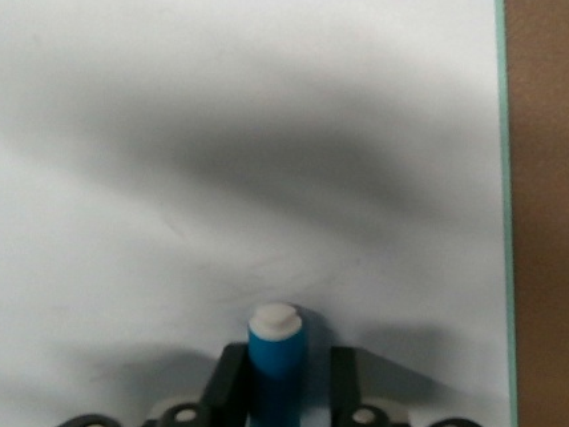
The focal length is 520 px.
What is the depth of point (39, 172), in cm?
14.7
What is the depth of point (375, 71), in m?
0.142
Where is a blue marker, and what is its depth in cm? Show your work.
Position in the image: (275, 405)
Edges: (251, 407), (301, 407)
Span in pixels = 301 - 251 = 50 px
Real span: about 1.4 cm
Distance = focal length * real span / span in pixels = 520 * 1.4 / 50 = 14.6 cm
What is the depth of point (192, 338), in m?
0.158
